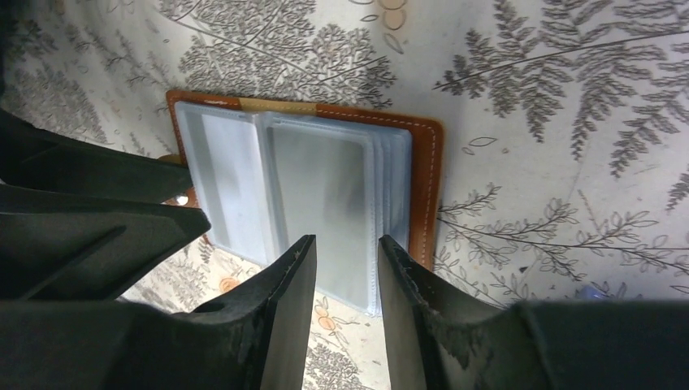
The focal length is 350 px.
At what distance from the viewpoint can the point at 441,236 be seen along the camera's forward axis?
0.504 ft

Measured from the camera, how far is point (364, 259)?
16.0 cm

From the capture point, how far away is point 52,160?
175 mm

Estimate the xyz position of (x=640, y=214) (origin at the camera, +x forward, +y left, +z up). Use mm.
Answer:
(113, -95, -5)

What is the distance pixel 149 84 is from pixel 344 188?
0.142 meters

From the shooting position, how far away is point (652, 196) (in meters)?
0.109

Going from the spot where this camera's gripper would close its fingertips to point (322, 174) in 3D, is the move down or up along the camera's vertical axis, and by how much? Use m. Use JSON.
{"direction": "up", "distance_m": 0.029}

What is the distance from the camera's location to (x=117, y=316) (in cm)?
3.3

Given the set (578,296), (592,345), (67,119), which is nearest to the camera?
(592,345)

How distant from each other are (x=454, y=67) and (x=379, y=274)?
0.260 ft

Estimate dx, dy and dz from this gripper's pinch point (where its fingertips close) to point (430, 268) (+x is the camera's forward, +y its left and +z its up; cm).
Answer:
(1.3, -3.9, -1.4)

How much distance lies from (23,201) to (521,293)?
0.640 feet

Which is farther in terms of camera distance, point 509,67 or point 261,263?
point 261,263

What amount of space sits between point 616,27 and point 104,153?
223mm

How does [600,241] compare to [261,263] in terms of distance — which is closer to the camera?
[600,241]

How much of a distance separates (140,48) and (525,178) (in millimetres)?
207

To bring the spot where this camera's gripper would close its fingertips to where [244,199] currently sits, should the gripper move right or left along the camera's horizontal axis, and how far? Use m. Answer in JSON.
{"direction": "left", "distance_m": 0.055}

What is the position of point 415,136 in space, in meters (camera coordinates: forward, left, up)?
(0.137, -0.026, 0.025)

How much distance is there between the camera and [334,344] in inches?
9.10

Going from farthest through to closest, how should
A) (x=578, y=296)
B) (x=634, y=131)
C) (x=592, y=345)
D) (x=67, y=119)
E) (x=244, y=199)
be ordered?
(x=67, y=119) > (x=244, y=199) > (x=578, y=296) > (x=634, y=131) > (x=592, y=345)

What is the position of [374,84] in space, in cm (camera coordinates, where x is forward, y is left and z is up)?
(13.7, -1.1, 4.5)

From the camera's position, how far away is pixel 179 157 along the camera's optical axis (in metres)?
0.221

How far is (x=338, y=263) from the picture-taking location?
17.1cm

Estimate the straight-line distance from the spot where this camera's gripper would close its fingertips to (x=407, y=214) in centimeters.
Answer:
2.9

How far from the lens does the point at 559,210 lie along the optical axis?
12.5cm
